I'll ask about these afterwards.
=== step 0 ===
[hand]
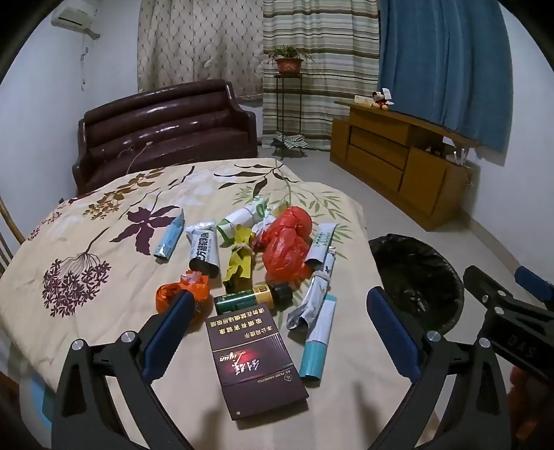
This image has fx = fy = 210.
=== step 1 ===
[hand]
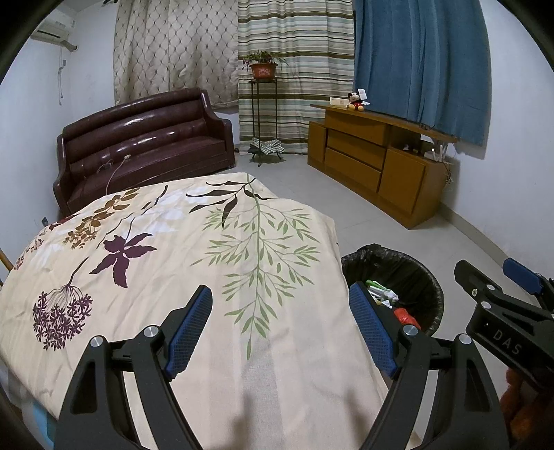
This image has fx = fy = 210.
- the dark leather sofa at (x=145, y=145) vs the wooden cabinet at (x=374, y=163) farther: dark leather sofa
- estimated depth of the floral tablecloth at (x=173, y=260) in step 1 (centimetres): 27.3
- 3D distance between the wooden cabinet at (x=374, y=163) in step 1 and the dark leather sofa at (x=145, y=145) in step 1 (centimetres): 217.8
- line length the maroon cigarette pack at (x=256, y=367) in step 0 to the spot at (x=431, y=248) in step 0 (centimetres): 44.4
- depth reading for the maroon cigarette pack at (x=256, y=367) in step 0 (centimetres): 12.8
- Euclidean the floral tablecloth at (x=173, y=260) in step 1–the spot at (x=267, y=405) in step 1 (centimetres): 22.4
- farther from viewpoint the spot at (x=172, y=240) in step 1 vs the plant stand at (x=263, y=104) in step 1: plant stand at (x=263, y=104) in step 1
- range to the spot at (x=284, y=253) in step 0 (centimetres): 20.2
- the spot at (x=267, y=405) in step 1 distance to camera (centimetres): 13.4
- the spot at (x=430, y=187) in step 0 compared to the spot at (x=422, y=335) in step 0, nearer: spot at (x=422, y=335) in step 0
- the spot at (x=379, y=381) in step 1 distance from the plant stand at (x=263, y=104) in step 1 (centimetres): 253.3
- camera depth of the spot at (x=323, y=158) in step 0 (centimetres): 227.8
